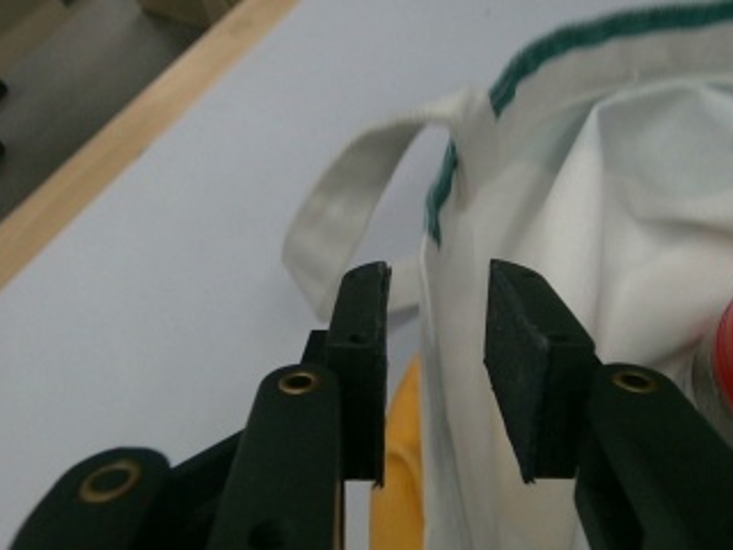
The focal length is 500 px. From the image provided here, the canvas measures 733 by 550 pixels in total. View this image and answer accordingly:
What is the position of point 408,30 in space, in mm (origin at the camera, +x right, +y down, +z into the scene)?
(30, -170, 342)

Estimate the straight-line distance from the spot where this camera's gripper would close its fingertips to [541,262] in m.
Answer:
0.09

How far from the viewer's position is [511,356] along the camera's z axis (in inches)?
3.42

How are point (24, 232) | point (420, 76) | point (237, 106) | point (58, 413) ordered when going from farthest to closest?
1. point (24, 232)
2. point (237, 106)
3. point (420, 76)
4. point (58, 413)

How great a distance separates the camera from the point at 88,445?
0.824ft

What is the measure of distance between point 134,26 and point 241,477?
2.02 meters

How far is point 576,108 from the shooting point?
190 mm

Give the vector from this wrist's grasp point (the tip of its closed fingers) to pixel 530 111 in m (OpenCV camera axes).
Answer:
(0.048, -0.069, 0.075)

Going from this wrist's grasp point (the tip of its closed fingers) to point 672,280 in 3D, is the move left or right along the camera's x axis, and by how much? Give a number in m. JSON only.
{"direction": "right", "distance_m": 0.101}

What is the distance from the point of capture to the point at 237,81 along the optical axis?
36.8 centimetres

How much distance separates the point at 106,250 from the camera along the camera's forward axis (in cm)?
31.8

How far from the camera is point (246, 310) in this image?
26.4 cm

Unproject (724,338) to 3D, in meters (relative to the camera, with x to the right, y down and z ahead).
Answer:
(0.099, 0.017, 0.132)

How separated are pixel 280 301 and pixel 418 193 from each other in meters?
0.09

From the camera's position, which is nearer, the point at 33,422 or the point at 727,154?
the point at 727,154

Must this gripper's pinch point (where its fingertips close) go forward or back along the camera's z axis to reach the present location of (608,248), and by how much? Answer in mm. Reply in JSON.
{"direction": "forward", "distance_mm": 77}

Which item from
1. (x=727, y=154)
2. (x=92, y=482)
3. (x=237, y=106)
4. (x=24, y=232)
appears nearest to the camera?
(x=92, y=482)

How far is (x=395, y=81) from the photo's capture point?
32.1cm

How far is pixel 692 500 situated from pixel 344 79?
0.33 meters

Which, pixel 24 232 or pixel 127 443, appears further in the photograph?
pixel 24 232

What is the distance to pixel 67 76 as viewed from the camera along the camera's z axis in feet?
5.45

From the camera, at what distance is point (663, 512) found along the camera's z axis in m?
0.05

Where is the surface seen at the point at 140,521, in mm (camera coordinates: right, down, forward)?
(-23, 25, 52)

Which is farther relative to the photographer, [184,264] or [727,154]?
[184,264]

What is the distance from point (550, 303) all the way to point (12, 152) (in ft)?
6.06

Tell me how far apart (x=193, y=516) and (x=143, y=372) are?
22.2 centimetres

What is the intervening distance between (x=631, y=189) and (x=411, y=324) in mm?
109
